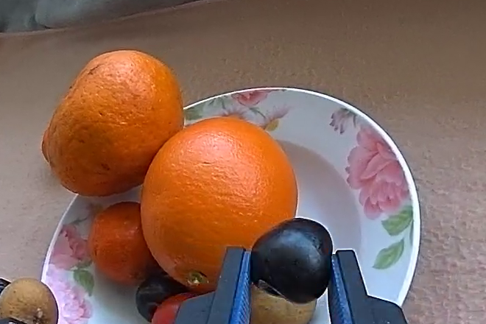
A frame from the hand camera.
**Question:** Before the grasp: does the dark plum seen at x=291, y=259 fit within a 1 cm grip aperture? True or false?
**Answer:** False

